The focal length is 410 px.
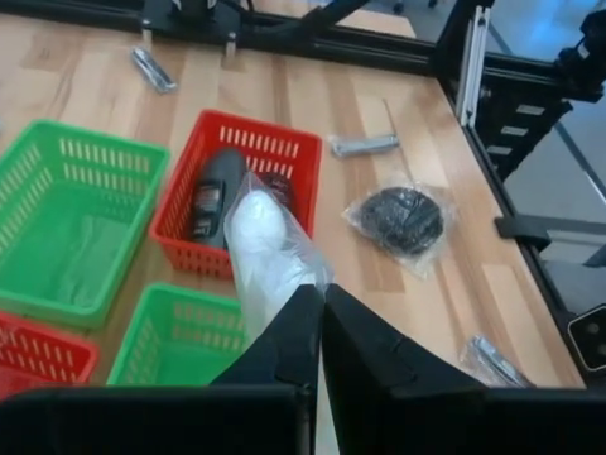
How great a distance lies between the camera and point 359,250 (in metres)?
0.382

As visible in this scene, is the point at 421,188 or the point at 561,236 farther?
the point at 561,236

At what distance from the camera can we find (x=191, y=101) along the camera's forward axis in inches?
18.27

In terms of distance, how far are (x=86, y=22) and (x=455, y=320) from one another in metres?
0.555

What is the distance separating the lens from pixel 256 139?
38.4 cm

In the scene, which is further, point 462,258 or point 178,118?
point 178,118

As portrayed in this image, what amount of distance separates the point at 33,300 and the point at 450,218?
37.6 cm

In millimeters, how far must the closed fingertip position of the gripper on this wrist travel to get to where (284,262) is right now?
27

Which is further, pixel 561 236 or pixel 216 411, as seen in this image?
pixel 561 236

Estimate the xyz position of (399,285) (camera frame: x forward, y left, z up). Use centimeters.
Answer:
(36.9, -8.6, -5.1)

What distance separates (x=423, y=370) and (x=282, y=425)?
0.035 metres

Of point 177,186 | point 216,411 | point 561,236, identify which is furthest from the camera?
point 561,236

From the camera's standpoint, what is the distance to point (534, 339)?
363mm

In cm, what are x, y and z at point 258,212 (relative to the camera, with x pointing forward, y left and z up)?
(14.2, 1.6, 0.5)

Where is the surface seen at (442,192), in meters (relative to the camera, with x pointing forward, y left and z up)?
(0.459, -0.154, 0.038)

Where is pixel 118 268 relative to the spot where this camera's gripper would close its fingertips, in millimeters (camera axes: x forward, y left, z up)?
(145, 123, -6)

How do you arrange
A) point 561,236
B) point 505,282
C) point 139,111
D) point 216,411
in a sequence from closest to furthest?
point 216,411
point 505,282
point 139,111
point 561,236

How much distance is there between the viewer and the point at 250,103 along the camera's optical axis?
48.7cm

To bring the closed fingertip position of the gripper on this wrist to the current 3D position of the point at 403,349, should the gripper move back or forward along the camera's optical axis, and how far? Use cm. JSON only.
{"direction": "back", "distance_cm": 4.0}

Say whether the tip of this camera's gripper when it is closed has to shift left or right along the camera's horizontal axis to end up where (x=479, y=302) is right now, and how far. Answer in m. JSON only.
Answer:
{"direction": "right", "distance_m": 0.154}

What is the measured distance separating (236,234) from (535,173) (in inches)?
87.96

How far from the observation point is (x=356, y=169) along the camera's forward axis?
45.2cm

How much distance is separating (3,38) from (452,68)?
0.581 m

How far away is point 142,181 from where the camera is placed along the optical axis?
0.345 meters

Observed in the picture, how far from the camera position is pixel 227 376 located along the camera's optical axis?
0.197 ft

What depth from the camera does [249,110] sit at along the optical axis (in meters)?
0.477

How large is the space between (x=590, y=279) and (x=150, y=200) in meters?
0.739
